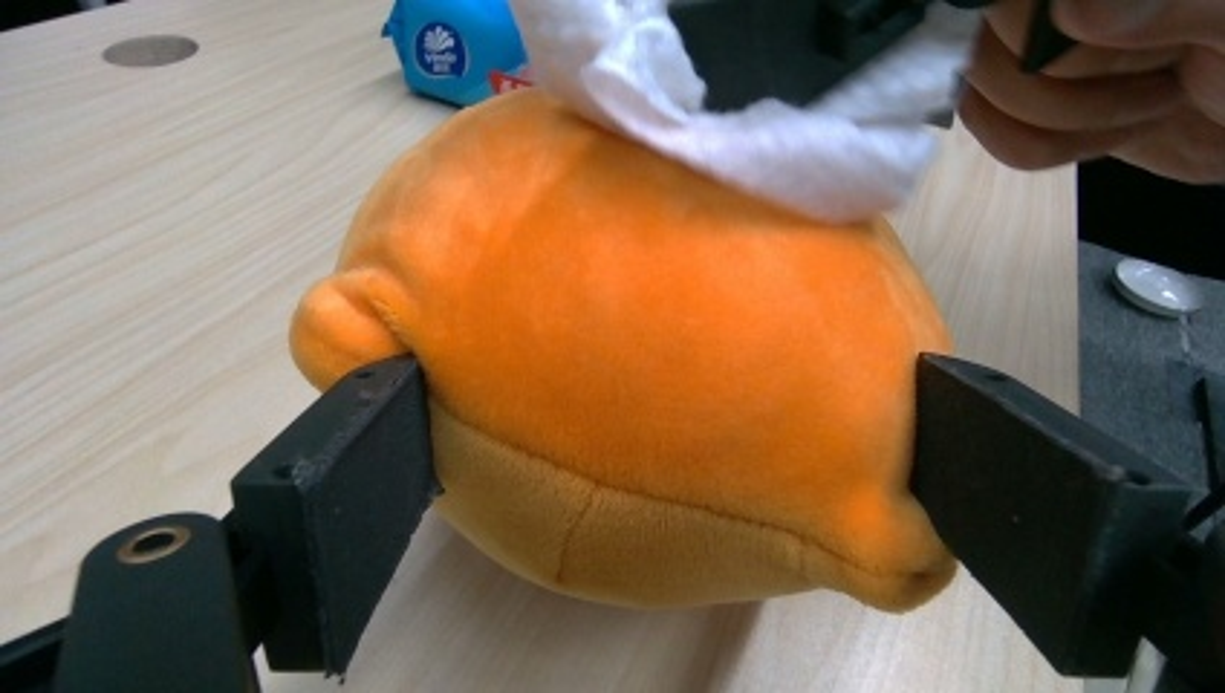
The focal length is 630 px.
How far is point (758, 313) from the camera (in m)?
0.081
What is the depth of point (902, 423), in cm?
8.9
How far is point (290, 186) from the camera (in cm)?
28.7
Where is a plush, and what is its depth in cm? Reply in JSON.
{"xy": [637, 316], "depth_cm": 8.1}
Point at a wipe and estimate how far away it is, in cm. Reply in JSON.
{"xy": [752, 131], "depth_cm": 8.9}
